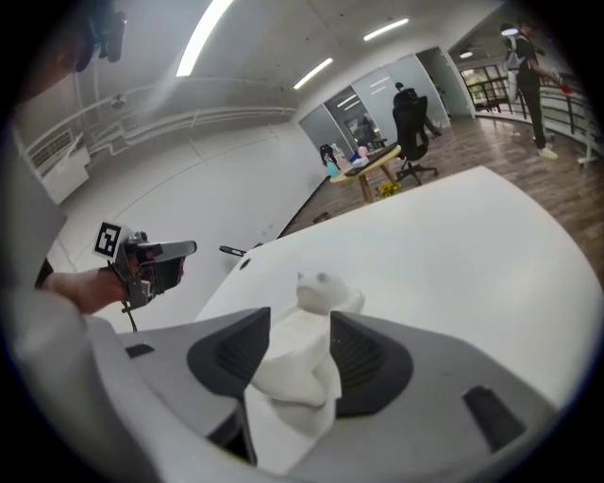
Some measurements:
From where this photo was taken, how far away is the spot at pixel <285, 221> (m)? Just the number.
3.28
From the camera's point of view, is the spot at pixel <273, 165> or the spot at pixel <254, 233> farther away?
spot at pixel <273, 165>
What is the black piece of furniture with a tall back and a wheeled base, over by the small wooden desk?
An office chair
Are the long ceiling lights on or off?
The ceiling lights are on.
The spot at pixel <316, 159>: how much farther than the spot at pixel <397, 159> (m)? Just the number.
2.45
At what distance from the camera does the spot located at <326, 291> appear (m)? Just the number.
0.16
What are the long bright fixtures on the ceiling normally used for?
Lighting the room
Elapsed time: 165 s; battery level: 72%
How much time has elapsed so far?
165 seconds have elapsed.
